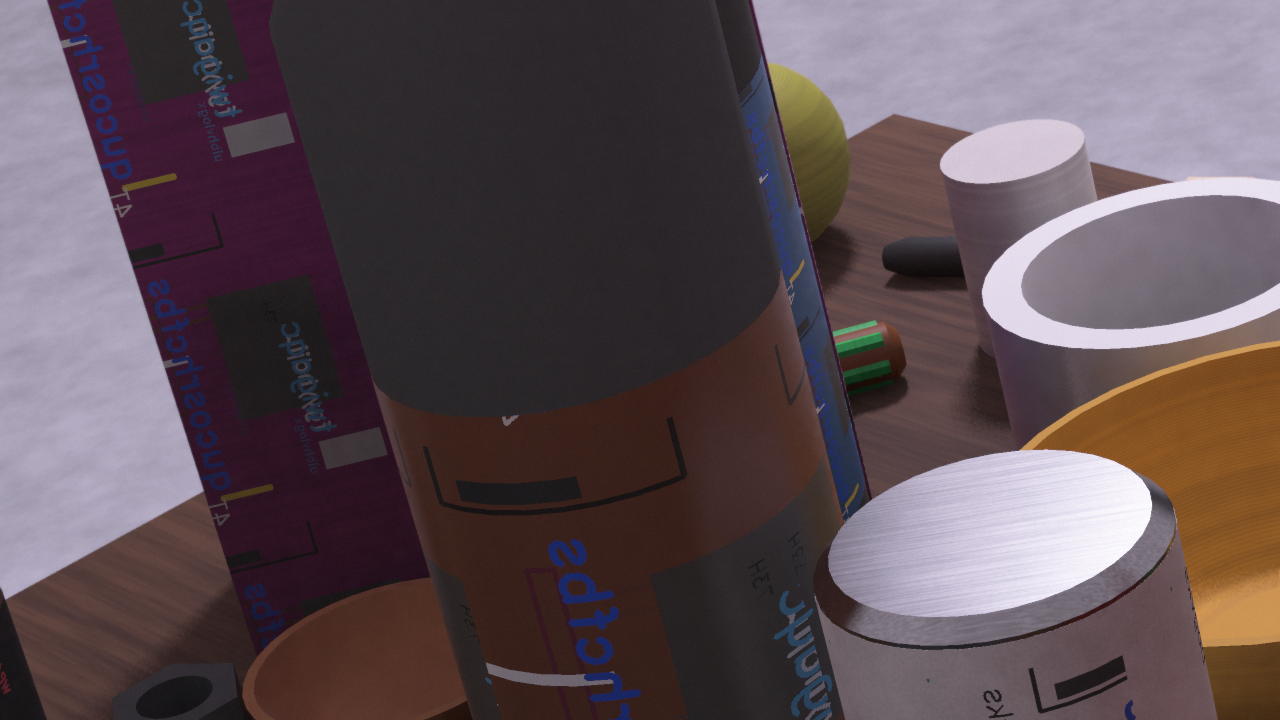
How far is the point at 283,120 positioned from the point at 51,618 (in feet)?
0.62

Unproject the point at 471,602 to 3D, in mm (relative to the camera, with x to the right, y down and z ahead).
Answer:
(-35, 50, 849)

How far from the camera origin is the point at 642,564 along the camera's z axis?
32.66 inches

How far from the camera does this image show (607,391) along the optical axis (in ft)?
2.67

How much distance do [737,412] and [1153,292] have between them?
0.999 feet

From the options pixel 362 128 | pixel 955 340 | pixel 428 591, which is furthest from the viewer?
pixel 955 340

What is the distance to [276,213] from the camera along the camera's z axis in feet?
3.39

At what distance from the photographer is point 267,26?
1.01 metres

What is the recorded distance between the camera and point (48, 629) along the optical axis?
3.719 feet

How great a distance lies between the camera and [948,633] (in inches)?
31.28

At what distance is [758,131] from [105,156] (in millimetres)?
177

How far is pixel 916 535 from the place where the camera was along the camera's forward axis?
82.8cm

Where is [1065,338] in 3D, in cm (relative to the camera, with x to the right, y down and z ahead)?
(10.7, -0.5, 103.5)

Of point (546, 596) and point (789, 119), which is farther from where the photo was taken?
point (789, 119)

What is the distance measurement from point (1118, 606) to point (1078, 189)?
13.37 inches

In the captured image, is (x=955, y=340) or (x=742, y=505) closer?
(x=742, y=505)

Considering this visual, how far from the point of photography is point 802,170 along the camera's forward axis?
3.966 feet

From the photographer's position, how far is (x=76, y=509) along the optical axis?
3.29 meters

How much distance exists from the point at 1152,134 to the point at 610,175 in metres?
2.69

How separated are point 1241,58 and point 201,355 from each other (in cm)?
259.5

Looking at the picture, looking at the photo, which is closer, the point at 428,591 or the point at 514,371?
the point at 514,371

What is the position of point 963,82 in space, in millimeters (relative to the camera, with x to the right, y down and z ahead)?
(288, -247, 3654)

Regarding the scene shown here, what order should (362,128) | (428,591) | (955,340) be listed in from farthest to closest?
(955,340)
(428,591)
(362,128)
